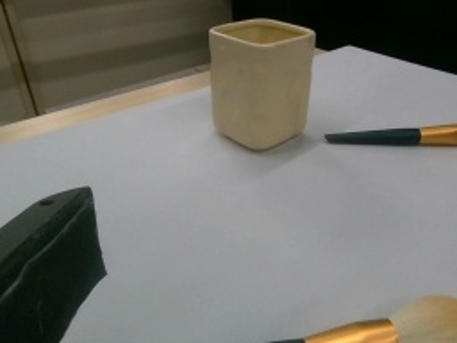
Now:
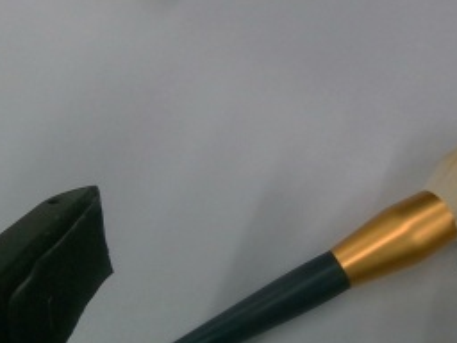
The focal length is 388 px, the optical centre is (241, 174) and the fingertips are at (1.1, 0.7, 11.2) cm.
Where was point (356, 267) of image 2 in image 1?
out of view
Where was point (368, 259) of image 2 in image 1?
out of view
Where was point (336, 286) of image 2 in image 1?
out of view
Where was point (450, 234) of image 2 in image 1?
out of view
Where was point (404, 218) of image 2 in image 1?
[363, 329]
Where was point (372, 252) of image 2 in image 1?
out of view
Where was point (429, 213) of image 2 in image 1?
[382, 331]
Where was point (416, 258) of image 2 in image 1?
out of view
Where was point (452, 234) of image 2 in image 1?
out of view
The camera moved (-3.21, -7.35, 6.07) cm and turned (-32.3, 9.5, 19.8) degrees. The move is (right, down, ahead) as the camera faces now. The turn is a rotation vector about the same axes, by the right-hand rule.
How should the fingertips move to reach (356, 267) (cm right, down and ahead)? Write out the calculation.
Same point in image 1: out of view, so can't triangulate
Depth ≈ 14.8 cm
Right of the camera = (x - centre x) * depth / focal length = (356 - 241) * 14.8 / 388 = 4.4 cm
Down from the camera = (y - centre y) * depth / focal length = (267 - 174) * 14.8 / 388 = 3.5 cm
Offset = (right, down, depth) - fingertips = (4.4, 3.5, 14.8) - (1.1, 0.7, 11.2) = (3.3, 2.8, 3.6) cm
Between the fingers? no
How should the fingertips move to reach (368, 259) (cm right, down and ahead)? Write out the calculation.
Same point in image 1: out of view, so can't triangulate
Depth ≈ 14.8 cm
Right of the camera = (x - centre x) * depth / focal length = (368 - 241) * 14.8 / 388 = 4.8 cm
Down from the camera = (y - centre y) * depth / focal length = (259 - 174) * 14.8 / 388 = 3.2 cm
Offset = (right, down, depth) - fingertips = (4.8, 3.2, 14.8) - (1.1, 0.7, 11.2) = (3.7, 2.5, 3.6) cm
Between the fingers? no
